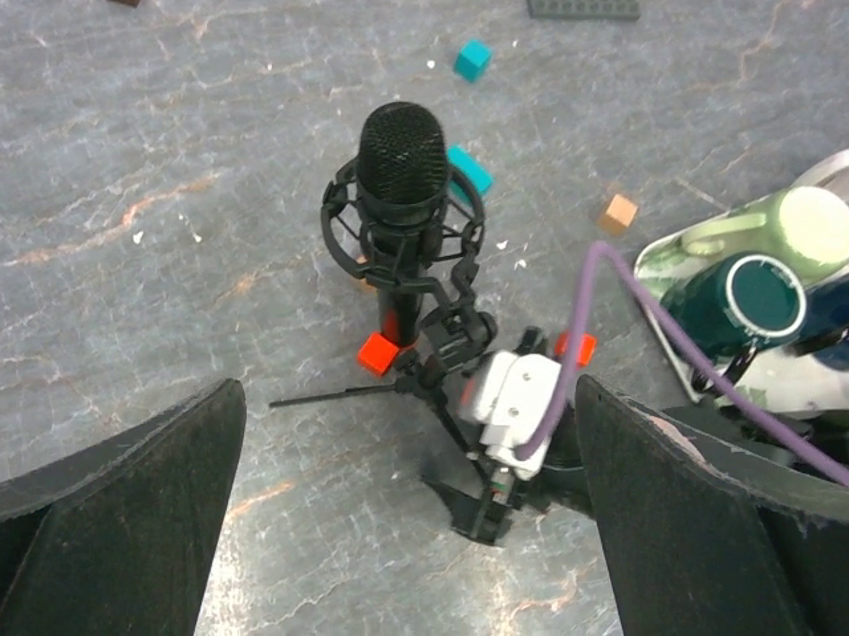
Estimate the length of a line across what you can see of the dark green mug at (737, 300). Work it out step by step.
True span ≈ 7.9 cm
Edges: (711, 265), (771, 347)
Span in pixels = √((771 − 711)² + (347 − 265)²) = 102 px
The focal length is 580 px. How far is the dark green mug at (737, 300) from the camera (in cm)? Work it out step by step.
Distance = focal length × true span ÷ span in pixels = 580 × 7.9 ÷ 102 = 44.9 cm
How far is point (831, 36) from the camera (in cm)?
68.4
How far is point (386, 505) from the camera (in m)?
0.449
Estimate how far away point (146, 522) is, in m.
0.094
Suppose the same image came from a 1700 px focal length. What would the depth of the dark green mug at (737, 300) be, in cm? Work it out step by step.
Distance = focal length × true span ÷ span in pixels = 1700 × 7.9 ÷ 102 = 131.7 cm
